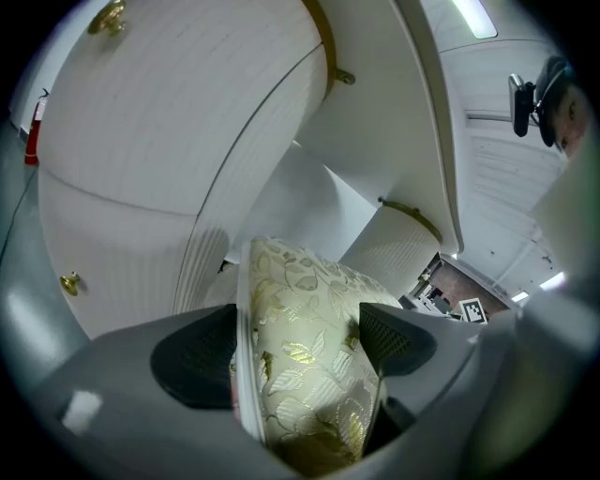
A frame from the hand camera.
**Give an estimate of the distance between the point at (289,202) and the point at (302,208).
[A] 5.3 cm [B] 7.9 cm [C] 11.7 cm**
[B] 7.9 cm

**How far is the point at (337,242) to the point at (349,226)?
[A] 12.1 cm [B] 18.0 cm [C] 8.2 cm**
[A] 12.1 cm

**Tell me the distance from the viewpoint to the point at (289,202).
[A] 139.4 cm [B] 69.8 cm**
[B] 69.8 cm

